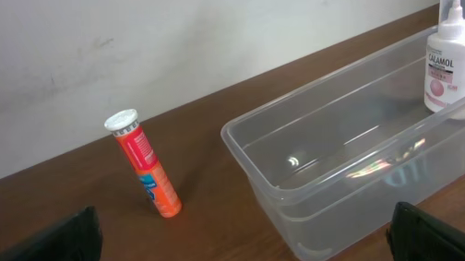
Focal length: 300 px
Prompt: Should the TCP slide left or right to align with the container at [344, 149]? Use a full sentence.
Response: Relative to my fingers, the container at [344, 149] is on my right.

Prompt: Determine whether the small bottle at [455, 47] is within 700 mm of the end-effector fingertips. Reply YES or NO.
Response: YES

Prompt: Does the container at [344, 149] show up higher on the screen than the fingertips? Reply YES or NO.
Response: YES.

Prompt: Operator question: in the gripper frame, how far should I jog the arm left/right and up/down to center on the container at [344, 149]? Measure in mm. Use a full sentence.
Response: To line the gripper up with the container at [344, 149] in its own frame, it should move 119 mm right and 130 mm down.

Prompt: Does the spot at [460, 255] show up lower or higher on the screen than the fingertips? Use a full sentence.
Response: The spot at [460, 255] is lower in the shot.

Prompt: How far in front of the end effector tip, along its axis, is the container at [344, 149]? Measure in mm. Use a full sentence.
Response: For the fingertips to be even with the container at [344, 149], the arm must advance 242 mm.

